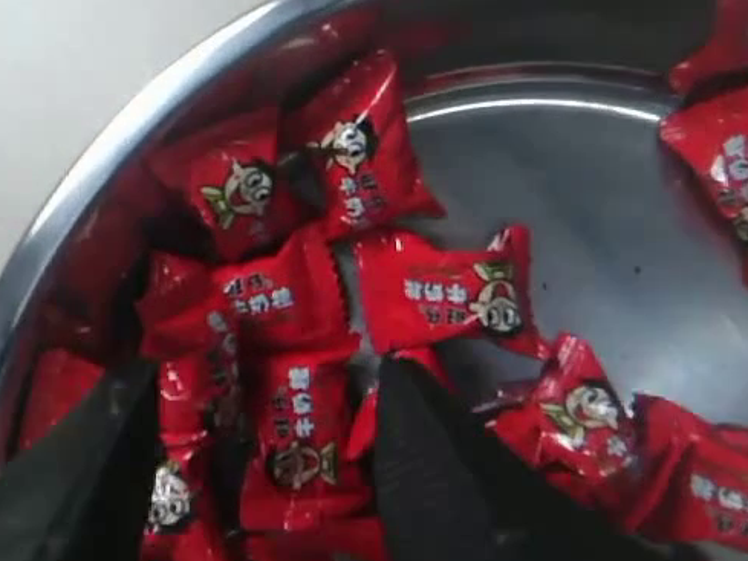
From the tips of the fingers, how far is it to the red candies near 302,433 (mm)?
37

